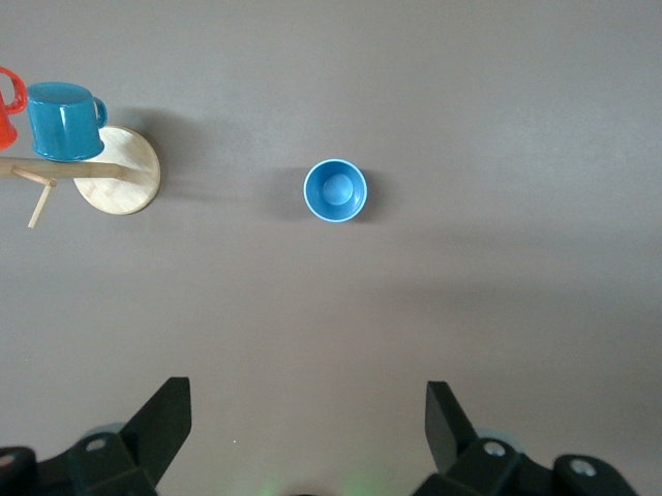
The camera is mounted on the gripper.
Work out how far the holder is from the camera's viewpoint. Close to 24 inches.
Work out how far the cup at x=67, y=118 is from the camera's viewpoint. Close to 18 inches.
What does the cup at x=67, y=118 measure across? 4 inches, roughly.
